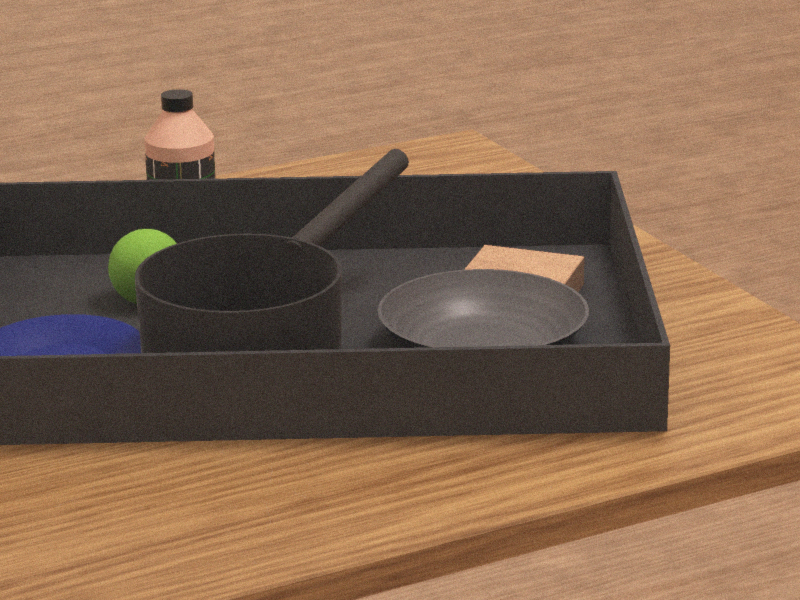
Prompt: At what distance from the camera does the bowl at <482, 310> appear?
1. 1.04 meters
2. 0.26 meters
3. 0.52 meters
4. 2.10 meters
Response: 4

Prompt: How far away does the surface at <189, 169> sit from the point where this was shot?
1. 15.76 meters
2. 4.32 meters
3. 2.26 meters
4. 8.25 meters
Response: 3

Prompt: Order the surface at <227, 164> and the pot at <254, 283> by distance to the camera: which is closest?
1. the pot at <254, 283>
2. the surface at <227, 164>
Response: 1

